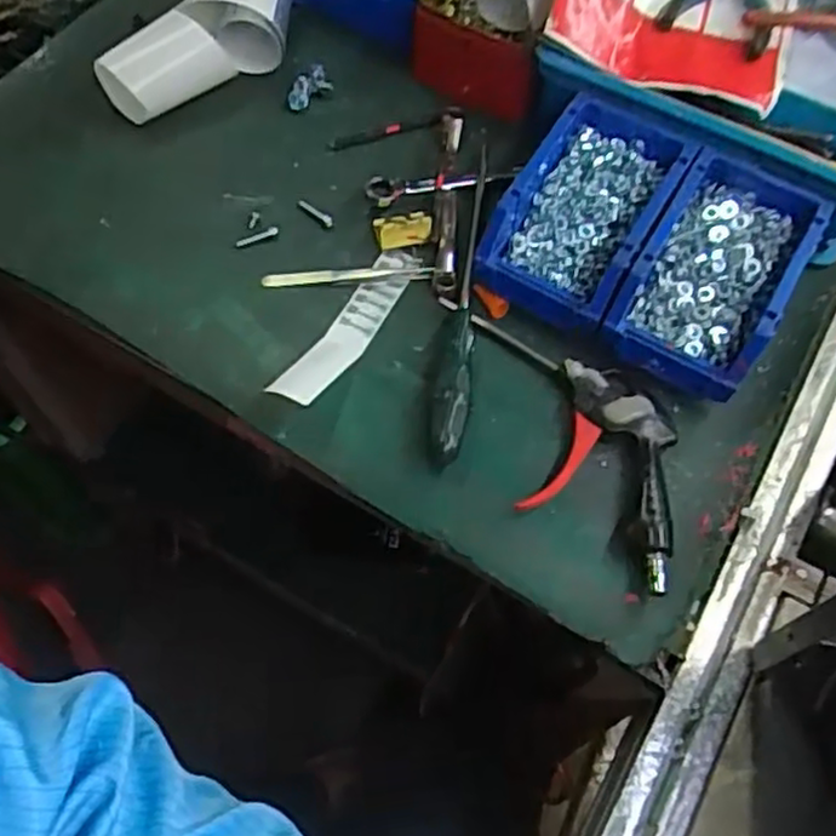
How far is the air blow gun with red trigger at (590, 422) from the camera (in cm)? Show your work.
Opposite edges: (472, 314), (664, 594)
Actual size parallel to the image plane ≈ 23.0 cm
Size in the image = √((664 − 472)² + (594 − 314)²) = 340 px
Focal length ≈ 830 px
Distance from the camera = focal length × actual size ÷ size in the image = 830 × 23.0 ÷ 340 = 56.1 cm
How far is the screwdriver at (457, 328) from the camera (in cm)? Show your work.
Opposite edges: (482, 146), (461, 443)
Actual size parallel to the image plane ≈ 21.9 cm
Size in the image = √((482 − 461)² + (443 − 146)²) = 298 px
Distance from the camera = focal length × actual size ÷ size in the image = 830 × 21.9 ÷ 298 = 61.0 cm
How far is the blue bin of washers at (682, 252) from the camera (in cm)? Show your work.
Opposite edges: (767, 172), (662, 380)
Actual size parallel to the image plane ≈ 16.7 cm
Size in the image = √((767 − 662)² + (380 − 172)²) = 233 px
Distance from the camera = focal length × actual size ÷ size in the image = 830 × 16.7 ÷ 233 = 59.5 cm
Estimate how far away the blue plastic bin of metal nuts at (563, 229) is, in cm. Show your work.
Opposite edges: (649, 118), (535, 317)
Actual size parallel to the image plane ≈ 17.0 cm
Size in the image = √((649 − 535)² + (317 − 118)²) = 229 px
Distance from the camera = focal length × actual size ÷ size in the image = 830 × 17.0 ÷ 229 = 61.6 cm
